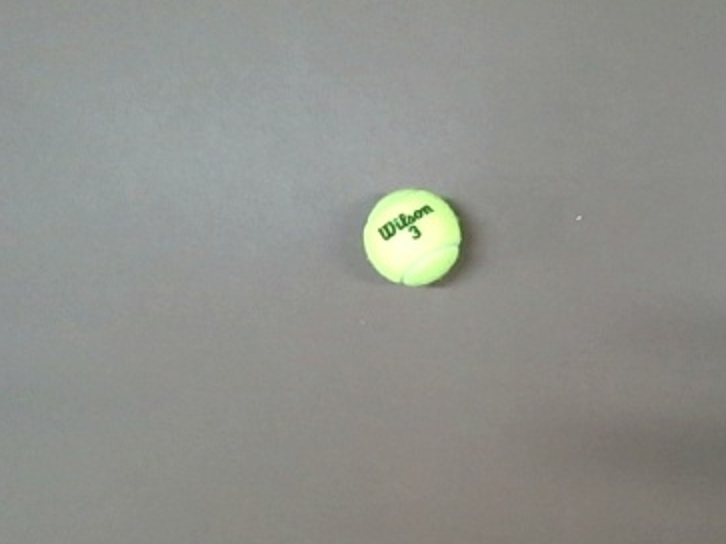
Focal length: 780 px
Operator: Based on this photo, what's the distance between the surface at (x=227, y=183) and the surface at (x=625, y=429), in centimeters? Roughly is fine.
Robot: 36 centimeters.
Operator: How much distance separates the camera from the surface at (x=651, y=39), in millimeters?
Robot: 552 millimeters.
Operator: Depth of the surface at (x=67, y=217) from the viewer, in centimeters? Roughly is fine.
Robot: 65 centimeters.
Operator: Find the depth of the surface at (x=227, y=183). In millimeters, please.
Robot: 621 millimeters.
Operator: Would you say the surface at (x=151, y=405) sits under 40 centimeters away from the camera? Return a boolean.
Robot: False
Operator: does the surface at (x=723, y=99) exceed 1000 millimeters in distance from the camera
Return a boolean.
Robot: False
